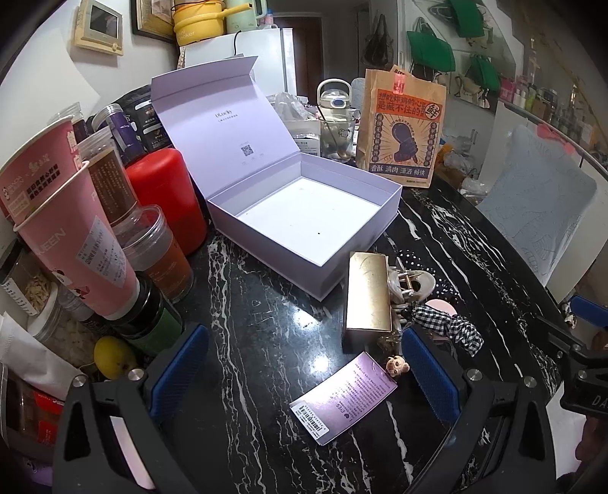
1. Report the depth difference of the point at (314,274) with respect to the point at (406,342). Report lengths in mm.
About 144mm.
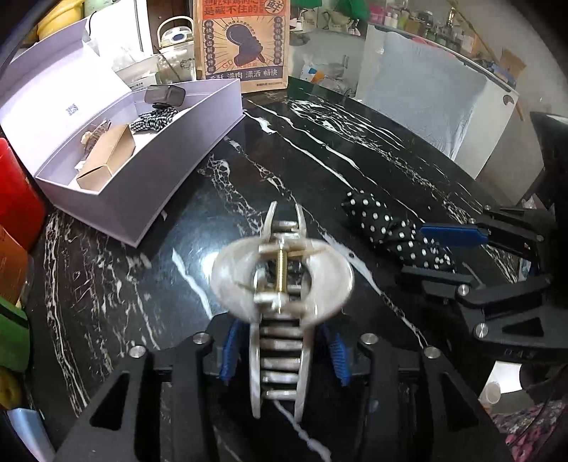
2. Report the depth difference of the point at (438,199) with respect to the point at (145,277). Report lengths in mm.
About 53mm.
